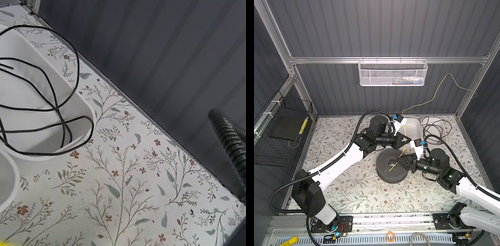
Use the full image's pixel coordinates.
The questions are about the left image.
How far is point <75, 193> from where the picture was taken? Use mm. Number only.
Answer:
440
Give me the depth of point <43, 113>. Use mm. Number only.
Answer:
513
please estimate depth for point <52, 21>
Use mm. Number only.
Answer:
753
